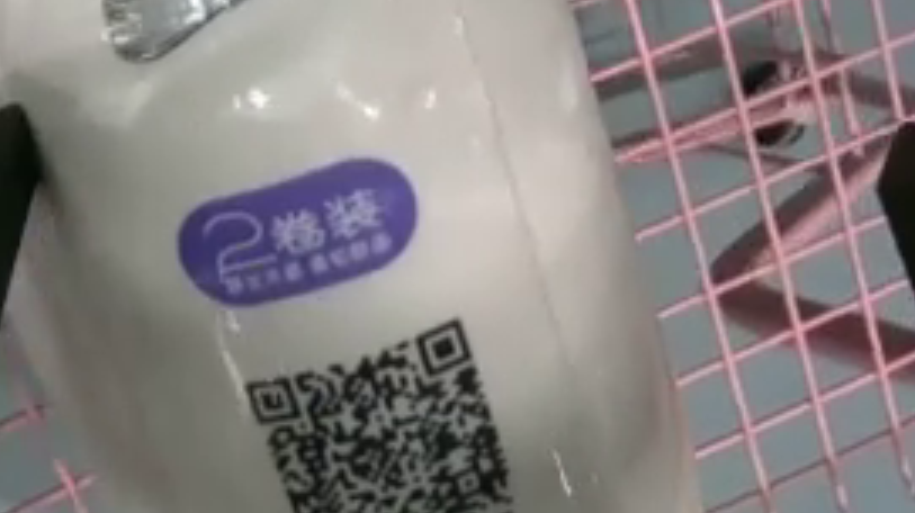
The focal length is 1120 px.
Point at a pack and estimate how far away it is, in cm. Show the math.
Location: (271, 204)
Edges: (45, 188), (565, 8)
Span in the image = sqrt((565 - 45)^2 + (188 - 8)^2) = 550 px
Physical span ≈ 6.2 cm
Distance from the camera = focal length * physical span / span in the image = 1120 * 6.2 / 550 = 12.6 cm
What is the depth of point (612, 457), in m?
0.13
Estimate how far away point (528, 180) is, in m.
0.12
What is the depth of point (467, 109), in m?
0.12
